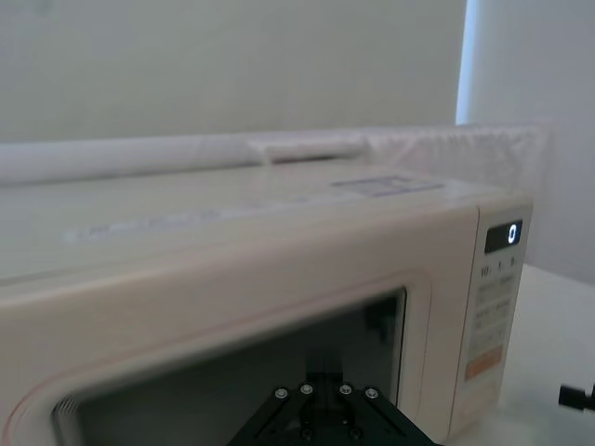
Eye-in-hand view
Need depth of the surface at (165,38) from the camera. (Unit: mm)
509 millimetres

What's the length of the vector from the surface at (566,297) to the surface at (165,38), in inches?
31.5 inches

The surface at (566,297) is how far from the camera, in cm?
67.3 centimetres

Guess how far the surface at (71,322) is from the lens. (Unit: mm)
155 millimetres

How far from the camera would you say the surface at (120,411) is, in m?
0.185 metres

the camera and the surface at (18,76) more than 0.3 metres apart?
Yes

